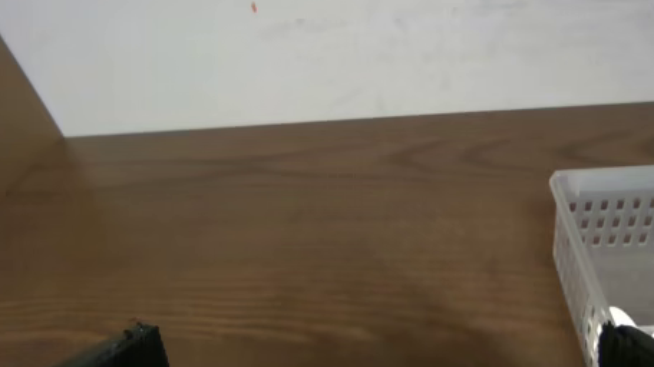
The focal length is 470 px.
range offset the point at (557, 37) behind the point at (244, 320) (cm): 11.0
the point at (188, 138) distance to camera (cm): 69.2
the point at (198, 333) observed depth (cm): 42.0
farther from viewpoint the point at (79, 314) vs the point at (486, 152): point at (486, 152)
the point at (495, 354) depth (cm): 35.0
